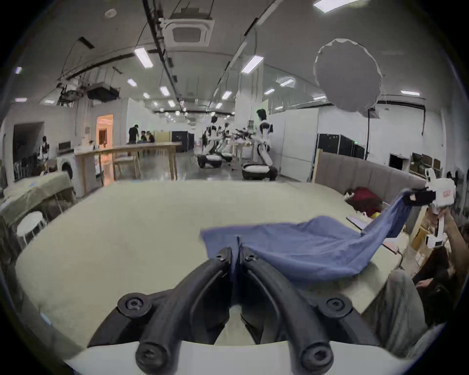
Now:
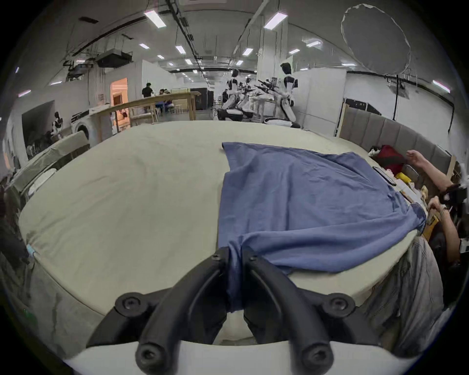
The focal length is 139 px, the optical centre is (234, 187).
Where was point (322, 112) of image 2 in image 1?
[297, 152]
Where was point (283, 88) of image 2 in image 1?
[260, 134]
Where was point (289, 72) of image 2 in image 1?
[264, 117]
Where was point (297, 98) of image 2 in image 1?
[273, 140]
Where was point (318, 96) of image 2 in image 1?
[293, 138]
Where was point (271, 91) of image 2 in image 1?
[248, 138]
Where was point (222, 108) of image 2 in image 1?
[202, 153]
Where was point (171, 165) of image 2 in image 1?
[158, 260]
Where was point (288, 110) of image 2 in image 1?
[265, 156]
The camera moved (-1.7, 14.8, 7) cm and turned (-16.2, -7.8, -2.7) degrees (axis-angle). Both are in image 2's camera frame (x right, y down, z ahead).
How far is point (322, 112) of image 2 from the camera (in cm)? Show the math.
Match in image 1: (297, 152)
Lens distortion: too large to triangulate
Estimated depth ≈ 236.5 cm
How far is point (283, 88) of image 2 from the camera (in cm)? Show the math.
Match in image 1: (260, 134)
Lens distortion: too large to triangulate
Estimated depth ≈ 201.7 cm
